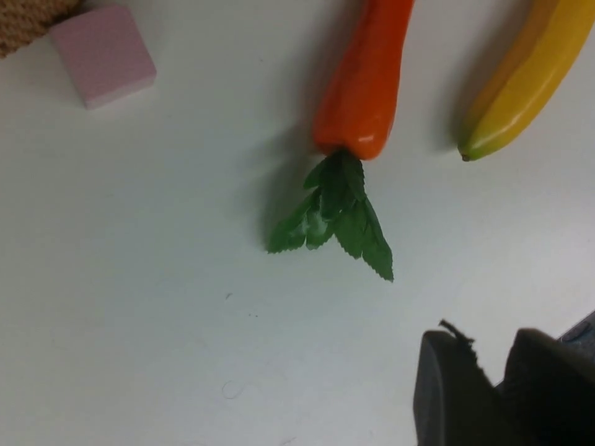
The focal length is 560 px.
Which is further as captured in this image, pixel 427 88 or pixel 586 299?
pixel 586 299

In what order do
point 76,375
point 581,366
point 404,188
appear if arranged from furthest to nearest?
point 404,188 > point 76,375 > point 581,366

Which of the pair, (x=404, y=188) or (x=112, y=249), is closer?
(x=112, y=249)

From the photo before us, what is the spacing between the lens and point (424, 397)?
111 millimetres

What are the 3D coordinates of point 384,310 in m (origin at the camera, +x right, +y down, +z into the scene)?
(0.052, 0.053, 0.338)

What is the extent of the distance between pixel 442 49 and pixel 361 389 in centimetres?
20.9

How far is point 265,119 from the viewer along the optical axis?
30.7 cm

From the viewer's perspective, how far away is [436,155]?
0.343m

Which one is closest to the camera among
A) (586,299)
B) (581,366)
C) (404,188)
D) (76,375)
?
(581,366)

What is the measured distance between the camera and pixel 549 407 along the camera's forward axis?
10.3 cm

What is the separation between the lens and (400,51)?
300 mm

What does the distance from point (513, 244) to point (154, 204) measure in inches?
8.91

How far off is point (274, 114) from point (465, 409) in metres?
0.243

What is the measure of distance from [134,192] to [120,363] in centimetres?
9.0

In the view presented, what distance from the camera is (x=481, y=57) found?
0.350 metres

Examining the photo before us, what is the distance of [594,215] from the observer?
1.268 feet

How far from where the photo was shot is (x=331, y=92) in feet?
0.963

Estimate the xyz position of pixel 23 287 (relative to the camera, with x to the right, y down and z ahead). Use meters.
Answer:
(-0.136, 0.032, 0.271)

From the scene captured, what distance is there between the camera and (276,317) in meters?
0.316

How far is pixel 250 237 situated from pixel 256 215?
1.2cm

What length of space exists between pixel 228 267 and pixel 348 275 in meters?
0.072

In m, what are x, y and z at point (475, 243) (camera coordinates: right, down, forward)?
(0.111, 0.013, 0.356)

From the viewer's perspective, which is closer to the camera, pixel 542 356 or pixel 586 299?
pixel 542 356
